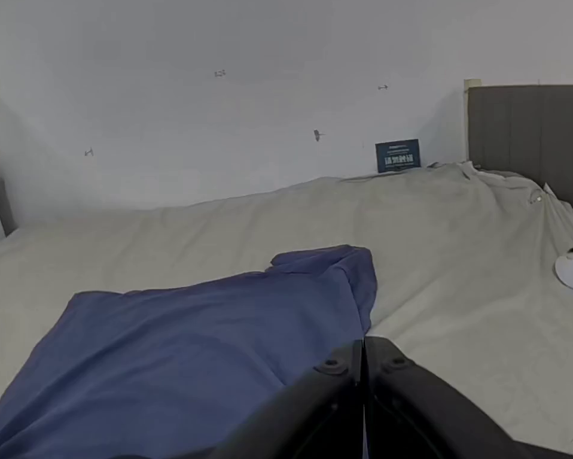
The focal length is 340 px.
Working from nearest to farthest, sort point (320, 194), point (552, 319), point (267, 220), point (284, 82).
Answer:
point (552, 319) → point (267, 220) → point (320, 194) → point (284, 82)

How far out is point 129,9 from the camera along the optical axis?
1.101 meters

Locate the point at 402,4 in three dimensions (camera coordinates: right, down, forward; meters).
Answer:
(0.400, -0.854, 1.042)

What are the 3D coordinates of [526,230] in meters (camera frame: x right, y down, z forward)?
(0.465, 0.011, 0.550)

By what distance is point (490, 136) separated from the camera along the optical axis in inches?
36.55

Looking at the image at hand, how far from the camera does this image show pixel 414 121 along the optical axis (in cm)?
120.4

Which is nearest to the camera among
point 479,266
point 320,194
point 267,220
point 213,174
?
point 479,266

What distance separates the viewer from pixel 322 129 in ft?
4.061

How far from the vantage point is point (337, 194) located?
1.052 m

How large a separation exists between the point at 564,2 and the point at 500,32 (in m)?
0.433

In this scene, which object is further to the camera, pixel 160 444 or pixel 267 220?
pixel 267 220

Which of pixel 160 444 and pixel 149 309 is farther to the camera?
pixel 149 309

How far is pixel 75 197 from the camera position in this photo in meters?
1.385

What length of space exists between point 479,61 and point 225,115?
1037mm

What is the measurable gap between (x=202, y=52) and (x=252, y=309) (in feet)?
3.370

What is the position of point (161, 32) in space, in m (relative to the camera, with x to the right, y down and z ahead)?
(-0.526, -0.727, 1.134)

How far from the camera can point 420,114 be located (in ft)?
3.909

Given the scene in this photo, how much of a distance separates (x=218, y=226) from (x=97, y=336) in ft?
1.602

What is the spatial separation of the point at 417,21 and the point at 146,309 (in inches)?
50.27

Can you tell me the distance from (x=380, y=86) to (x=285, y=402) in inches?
50.45

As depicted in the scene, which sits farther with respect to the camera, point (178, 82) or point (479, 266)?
point (178, 82)

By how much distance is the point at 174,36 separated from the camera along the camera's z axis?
3.735 ft

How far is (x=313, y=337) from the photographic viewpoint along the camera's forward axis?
1.481 feet
